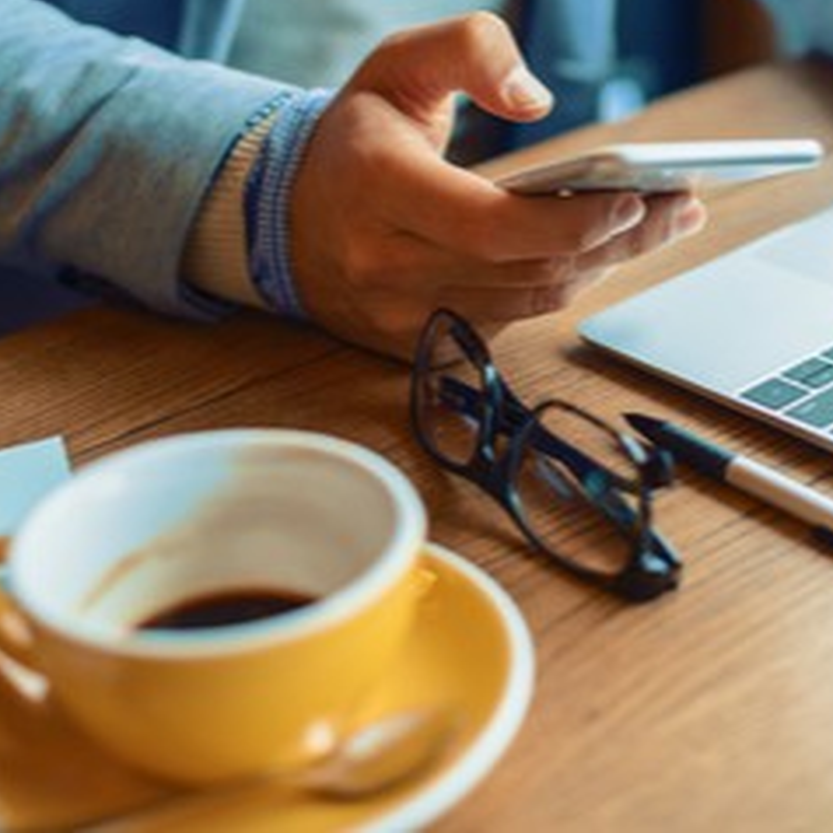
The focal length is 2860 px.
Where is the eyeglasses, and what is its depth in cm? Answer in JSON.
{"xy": [544, 463], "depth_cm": 94.9}
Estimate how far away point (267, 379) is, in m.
1.02
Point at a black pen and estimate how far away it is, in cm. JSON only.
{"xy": [813, 512], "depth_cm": 91.8}
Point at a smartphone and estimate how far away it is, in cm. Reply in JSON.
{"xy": [666, 166], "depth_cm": 91.7}
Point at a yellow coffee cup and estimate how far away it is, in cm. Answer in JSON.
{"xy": [211, 596], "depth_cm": 81.4}
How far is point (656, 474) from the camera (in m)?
0.93
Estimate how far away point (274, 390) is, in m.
1.01
